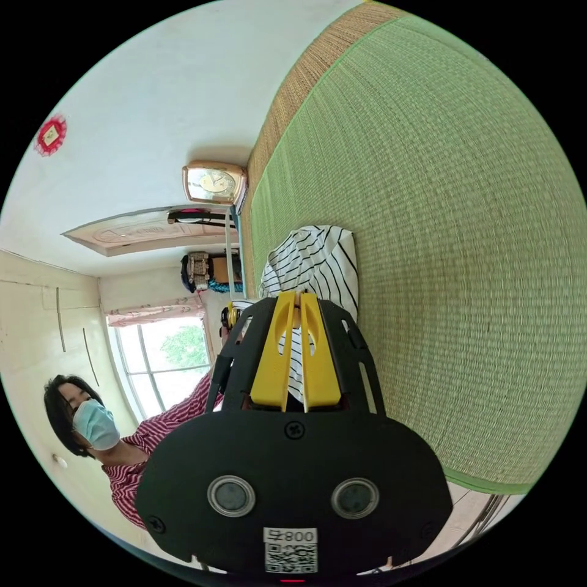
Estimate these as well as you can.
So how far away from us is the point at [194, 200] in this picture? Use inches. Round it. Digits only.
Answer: 33
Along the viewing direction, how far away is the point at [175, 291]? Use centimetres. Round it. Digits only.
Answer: 233
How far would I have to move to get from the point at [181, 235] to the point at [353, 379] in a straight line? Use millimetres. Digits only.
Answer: 2045
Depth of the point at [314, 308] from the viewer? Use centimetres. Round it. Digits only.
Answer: 10
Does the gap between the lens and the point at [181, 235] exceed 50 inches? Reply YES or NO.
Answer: YES
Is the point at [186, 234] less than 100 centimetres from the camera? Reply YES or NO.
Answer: NO
